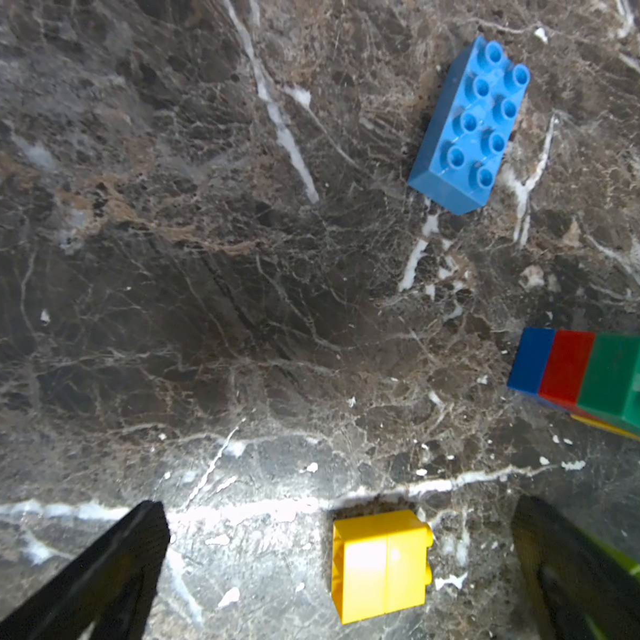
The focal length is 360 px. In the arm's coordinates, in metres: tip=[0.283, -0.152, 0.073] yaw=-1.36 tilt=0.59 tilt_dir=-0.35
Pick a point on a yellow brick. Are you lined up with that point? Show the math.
Yellow brick: at (381, 545)
Going straight down, the gripper lands at: (287, 440)
Gap right in the picture: about 0.037 m
Gap up in the picture: about -0.041 m
Picture right, in the arm's axes = (cos(yaw), sin(yaw)) = (cos(-1.36), sin(-1.36)) = (0.209, -0.978)
Picture up, in the arm's axes = (-sin(yaw), cos(yaw)) = (0.978, 0.209)
Move = gap right * picture right + gap up * picture up = 0.037 * (0.209, -0.978) + (-0.041) * (0.978, 0.209) = (-0.032, -0.045) m
New position = tip + move = (0.283, -0.152) + (-0.032, -0.045) = (0.251, -0.197) m
Distance to move = sqrt((-0.032)^2 + (-0.045)^2) = 0.055 m
Lined up (within 0.02 m)? 0.055 >= 0.02, so no
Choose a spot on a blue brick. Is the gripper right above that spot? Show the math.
Blue brick: at (458, 158)
Going straight down, the gripper lands at: (287, 440)
Gap right in the picture: about 0.069 m
Gap up in the picture: about 0.112 m
Picture right, in the arm's axes = (cos(yaw), sin(yaw)) = (cos(-1.36), sin(-1.36)) = (0.209, -0.978)
Picture up, in the arm's axes = (-sin(yaw), cos(yaw)) = (0.978, 0.209)
Move = gap right * picture right + gap up * picture up = 0.069 * (0.209, -0.978) + 0.112 * (0.978, 0.209) = (0.124, -0.044) m
New position = tip + move = (0.283, -0.152) + (0.124, -0.044) = (0.407, -0.196) m
Distance to move = sqrt(0.124^2 + (-0.044)^2) = 0.132 m
Lined up (within 0.02 m)? 0.132 >= 0.02, so no
